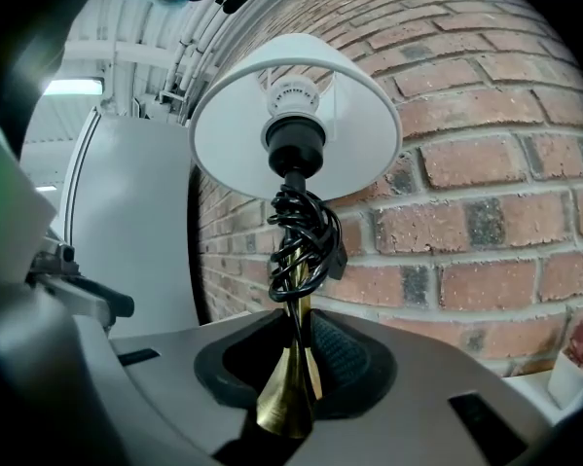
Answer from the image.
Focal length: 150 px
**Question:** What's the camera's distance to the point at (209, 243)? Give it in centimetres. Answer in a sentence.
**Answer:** From the lens, the point at (209, 243) is about 54 cm away.

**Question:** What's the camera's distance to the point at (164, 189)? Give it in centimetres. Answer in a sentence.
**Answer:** From the lens, the point at (164, 189) is about 50 cm away.

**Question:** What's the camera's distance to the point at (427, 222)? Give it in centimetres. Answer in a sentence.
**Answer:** From the lens, the point at (427, 222) is about 11 cm away.

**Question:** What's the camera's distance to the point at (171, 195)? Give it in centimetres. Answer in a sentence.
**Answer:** From the lens, the point at (171, 195) is about 52 cm away.

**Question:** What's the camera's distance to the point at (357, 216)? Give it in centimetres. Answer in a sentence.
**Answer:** From the lens, the point at (357, 216) is about 16 cm away.

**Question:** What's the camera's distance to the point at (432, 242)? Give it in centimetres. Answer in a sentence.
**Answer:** From the lens, the point at (432, 242) is about 10 cm away.

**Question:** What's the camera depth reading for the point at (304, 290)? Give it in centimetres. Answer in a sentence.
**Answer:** The range from the camera to the point at (304, 290) is 9 cm.

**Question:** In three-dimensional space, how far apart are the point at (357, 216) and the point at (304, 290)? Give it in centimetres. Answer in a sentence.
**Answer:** The point at (357, 216) and the point at (304, 290) are 11 cm apart.

